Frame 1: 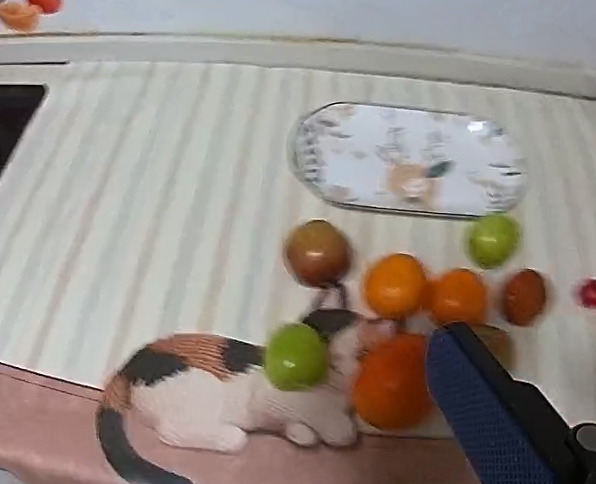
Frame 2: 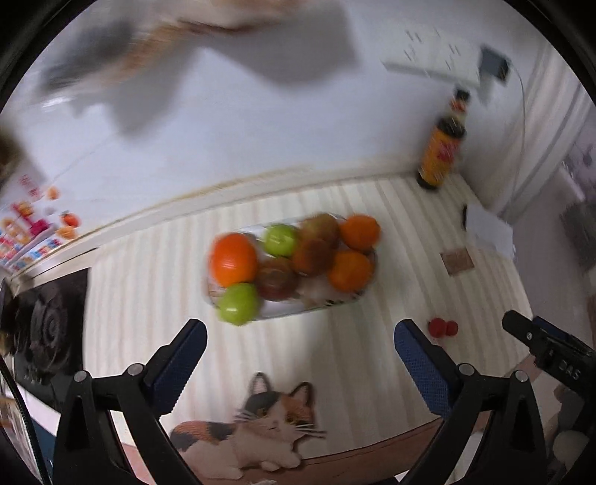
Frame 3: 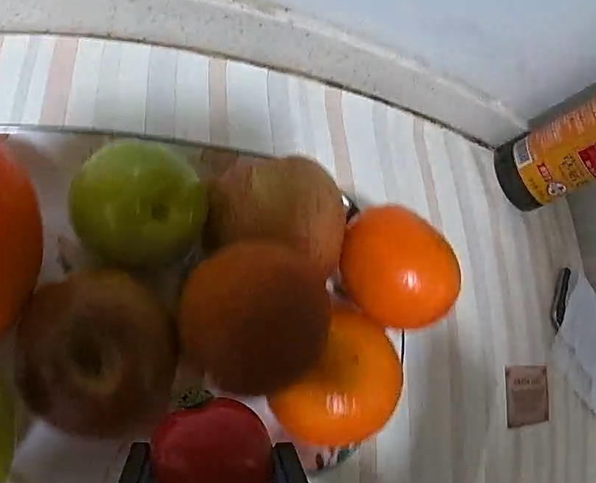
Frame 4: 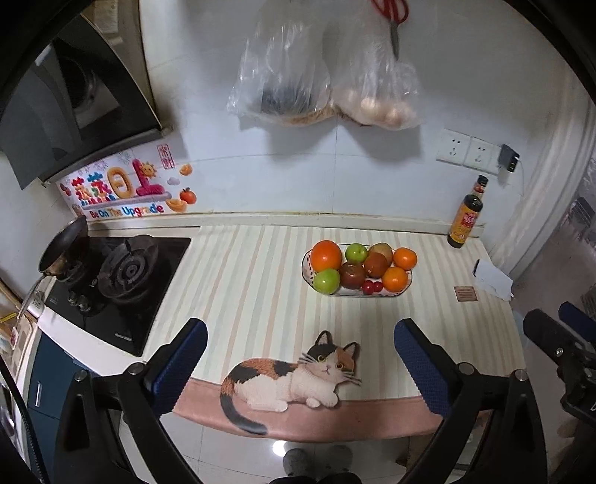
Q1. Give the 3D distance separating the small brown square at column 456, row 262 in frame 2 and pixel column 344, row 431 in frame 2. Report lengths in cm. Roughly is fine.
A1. approximately 36 centimetres

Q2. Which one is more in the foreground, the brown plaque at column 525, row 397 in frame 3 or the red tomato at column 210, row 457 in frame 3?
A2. the red tomato

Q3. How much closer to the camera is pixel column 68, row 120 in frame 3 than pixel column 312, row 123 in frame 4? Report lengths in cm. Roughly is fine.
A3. 21 centimetres

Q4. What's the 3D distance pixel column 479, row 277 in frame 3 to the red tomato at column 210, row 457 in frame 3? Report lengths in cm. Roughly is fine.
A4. approximately 29 centimetres

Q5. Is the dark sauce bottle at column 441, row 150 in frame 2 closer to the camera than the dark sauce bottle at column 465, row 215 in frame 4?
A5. yes

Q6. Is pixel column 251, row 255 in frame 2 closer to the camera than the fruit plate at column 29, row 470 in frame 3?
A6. no

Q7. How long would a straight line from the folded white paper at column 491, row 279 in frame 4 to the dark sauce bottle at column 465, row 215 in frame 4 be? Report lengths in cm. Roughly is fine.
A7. approximately 21 centimetres

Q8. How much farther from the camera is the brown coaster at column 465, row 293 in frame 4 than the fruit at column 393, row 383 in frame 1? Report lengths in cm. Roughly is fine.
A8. 8 centimetres

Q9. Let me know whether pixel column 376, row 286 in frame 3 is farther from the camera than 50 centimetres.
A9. no

